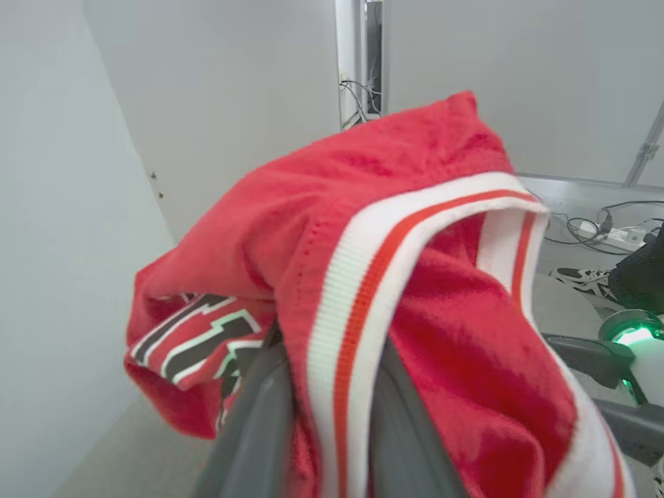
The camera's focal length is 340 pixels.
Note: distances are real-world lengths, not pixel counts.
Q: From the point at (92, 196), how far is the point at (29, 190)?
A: 0.061 meters
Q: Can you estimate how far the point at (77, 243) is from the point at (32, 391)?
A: 0.167 meters
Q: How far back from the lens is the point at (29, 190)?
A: 0.315 meters
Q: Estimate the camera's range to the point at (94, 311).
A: 0.401 meters
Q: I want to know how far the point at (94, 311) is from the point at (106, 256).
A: 0.067 meters
